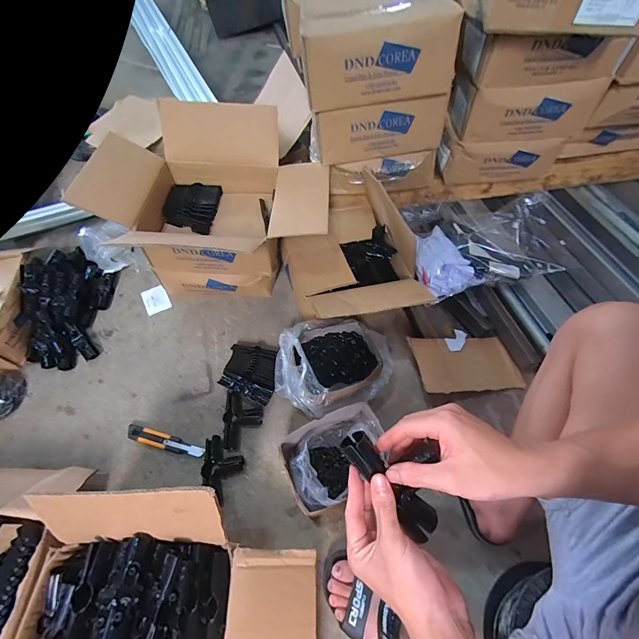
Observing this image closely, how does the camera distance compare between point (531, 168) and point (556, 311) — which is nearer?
point (556, 311)

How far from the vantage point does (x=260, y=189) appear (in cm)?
92.1

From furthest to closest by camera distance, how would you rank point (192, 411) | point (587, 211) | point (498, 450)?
point (587, 211), point (192, 411), point (498, 450)

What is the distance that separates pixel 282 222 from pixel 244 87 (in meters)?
1.311

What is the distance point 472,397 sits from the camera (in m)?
0.773

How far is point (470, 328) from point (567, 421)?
43.9cm

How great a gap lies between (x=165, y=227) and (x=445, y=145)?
0.782 metres

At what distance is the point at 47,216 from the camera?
963 mm

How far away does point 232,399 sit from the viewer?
769mm

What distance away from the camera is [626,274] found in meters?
0.894

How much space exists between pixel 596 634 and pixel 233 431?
633 mm

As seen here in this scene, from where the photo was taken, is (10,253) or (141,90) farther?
(141,90)

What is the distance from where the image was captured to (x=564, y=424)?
457mm

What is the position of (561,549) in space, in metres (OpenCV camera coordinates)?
(0.326, 0.310, 0.445)

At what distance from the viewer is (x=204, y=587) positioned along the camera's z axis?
0.493 m

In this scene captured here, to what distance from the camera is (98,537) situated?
50.5 centimetres

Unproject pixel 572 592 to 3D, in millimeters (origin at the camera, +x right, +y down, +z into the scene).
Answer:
(306, 331, 399)

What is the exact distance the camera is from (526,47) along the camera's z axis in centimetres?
66.1

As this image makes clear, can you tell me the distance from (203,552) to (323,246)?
2.305ft

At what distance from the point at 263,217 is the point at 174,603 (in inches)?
31.04

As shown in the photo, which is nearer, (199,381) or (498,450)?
(498,450)

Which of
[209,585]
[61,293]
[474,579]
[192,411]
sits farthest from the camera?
[61,293]

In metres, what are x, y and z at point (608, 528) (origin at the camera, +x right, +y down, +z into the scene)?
(0.364, 0.264, 0.416)
